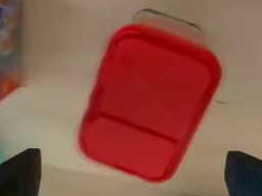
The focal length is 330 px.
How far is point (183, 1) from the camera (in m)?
0.20
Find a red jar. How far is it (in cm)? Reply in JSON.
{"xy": [151, 103], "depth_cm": 13.6}
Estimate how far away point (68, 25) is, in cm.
21.4
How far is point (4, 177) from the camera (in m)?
0.08
